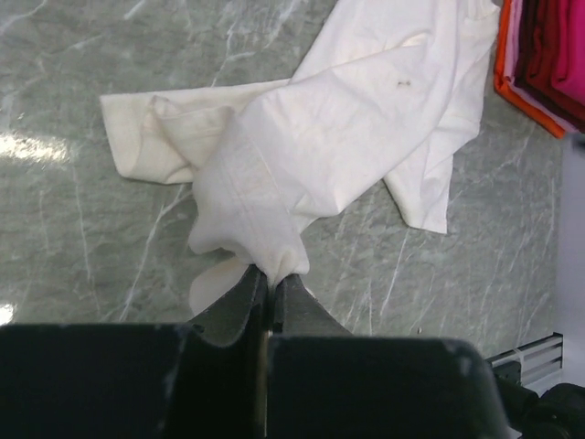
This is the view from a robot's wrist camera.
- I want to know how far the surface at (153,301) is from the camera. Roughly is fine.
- 29 cm.
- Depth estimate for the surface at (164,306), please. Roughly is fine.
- 29 cm.
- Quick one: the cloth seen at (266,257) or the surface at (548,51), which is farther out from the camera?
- The surface at (548,51).
